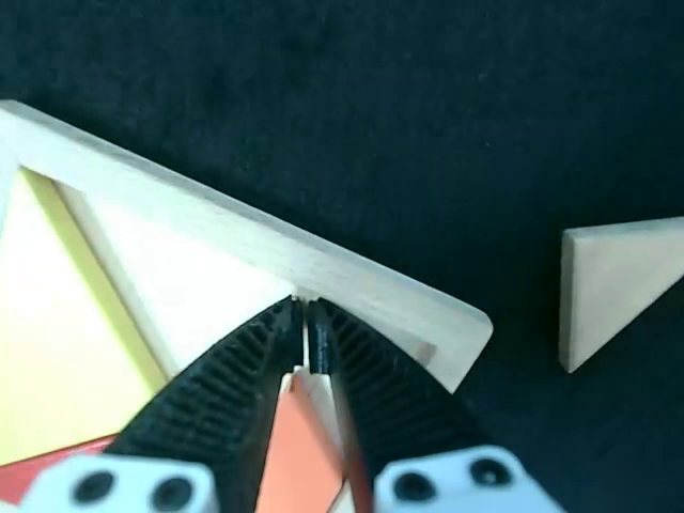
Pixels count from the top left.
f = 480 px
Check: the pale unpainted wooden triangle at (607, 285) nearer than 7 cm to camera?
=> No.
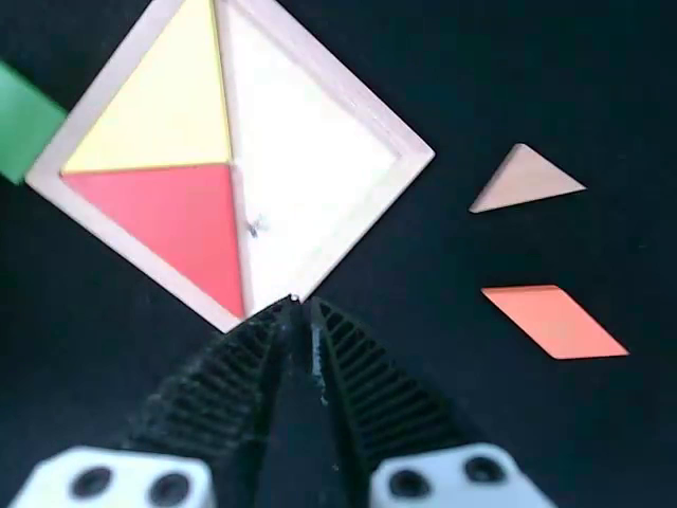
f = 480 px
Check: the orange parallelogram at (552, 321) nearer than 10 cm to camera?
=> No.
